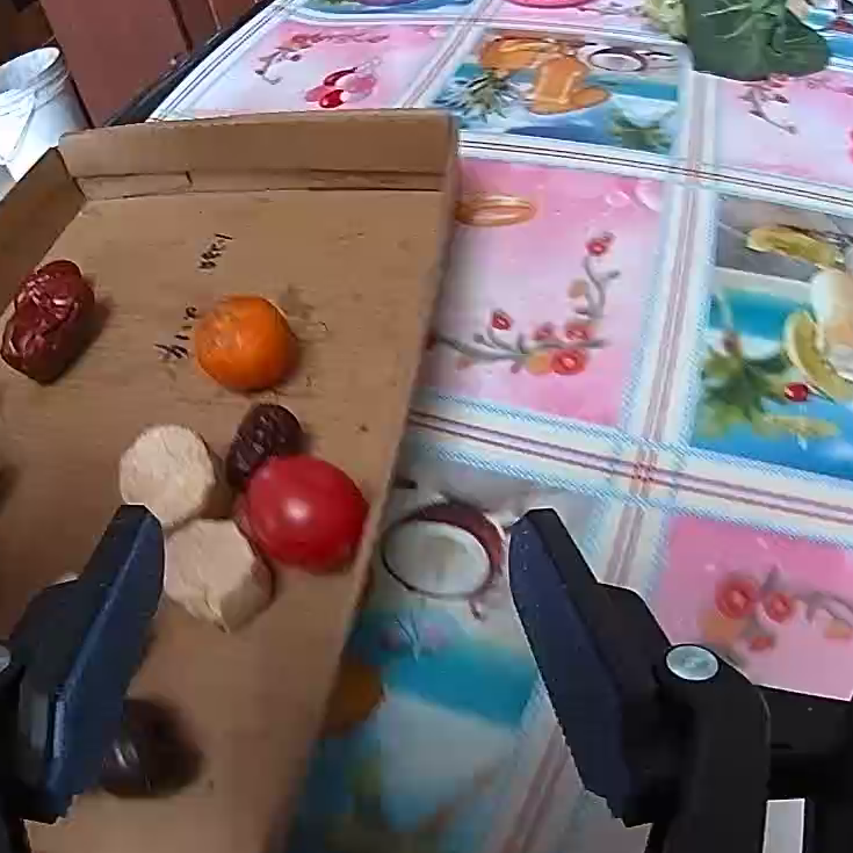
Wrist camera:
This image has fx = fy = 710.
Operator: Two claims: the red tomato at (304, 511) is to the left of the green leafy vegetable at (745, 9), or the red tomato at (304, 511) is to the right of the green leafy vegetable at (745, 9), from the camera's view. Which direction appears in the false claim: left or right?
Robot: right
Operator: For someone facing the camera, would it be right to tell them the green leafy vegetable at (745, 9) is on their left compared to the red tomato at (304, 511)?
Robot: yes
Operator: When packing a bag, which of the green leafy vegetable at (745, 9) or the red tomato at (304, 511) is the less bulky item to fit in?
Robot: the red tomato
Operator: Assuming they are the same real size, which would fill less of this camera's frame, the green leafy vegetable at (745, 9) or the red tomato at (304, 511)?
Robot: the green leafy vegetable
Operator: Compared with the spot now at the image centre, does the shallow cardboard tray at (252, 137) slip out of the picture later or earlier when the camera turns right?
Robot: earlier
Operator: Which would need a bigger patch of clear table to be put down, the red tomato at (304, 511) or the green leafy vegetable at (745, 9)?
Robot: the green leafy vegetable
